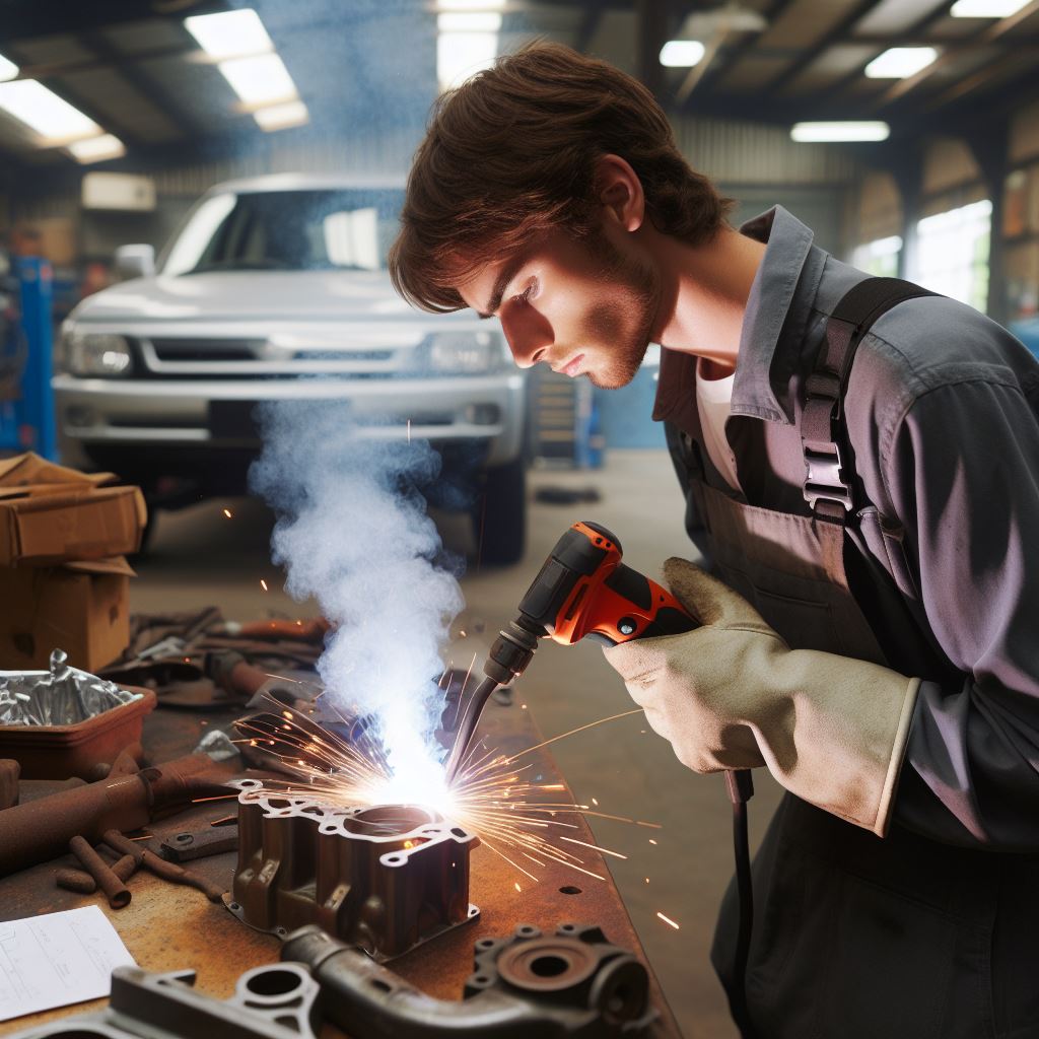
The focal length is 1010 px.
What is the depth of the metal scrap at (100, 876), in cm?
117.0
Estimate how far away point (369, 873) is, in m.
1.06
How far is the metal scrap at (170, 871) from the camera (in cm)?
119.8
